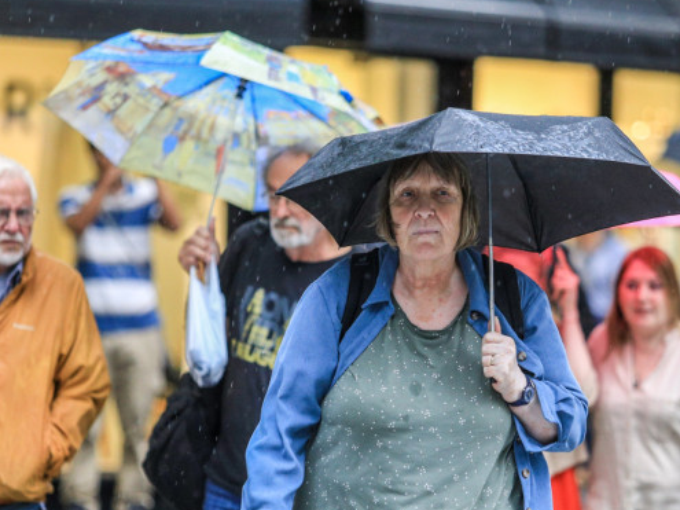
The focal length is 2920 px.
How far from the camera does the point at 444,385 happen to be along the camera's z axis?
7.58 meters

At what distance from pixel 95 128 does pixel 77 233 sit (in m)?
5.44

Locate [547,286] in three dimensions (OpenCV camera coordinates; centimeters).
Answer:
(83, 13, 1164)

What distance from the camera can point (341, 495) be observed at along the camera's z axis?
7588mm

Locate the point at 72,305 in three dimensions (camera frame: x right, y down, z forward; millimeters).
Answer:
(-956, 181, 10403)

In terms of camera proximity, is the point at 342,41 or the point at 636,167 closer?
the point at 636,167

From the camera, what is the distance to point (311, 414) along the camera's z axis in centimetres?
769

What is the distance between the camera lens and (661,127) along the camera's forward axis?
74.0 ft

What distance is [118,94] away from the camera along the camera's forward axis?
36.2 feet

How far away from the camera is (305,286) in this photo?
1016 centimetres

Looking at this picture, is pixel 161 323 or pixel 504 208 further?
pixel 161 323

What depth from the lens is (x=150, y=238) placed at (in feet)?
55.5

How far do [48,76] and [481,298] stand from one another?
1007 cm

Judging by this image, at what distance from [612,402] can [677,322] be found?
541mm

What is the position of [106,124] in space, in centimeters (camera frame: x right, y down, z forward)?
(-89, -49, 1105)

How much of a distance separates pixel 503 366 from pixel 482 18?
9377mm

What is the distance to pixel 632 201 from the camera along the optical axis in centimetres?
796

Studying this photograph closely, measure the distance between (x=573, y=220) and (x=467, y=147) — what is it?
1.39 metres

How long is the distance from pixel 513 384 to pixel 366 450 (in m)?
0.43

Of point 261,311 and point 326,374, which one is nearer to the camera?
point 326,374

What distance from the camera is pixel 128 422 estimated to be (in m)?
16.4

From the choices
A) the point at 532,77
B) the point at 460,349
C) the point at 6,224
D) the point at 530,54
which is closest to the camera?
the point at 460,349

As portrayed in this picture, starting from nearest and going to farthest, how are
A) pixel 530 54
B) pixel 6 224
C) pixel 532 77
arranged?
pixel 6 224
pixel 530 54
pixel 532 77
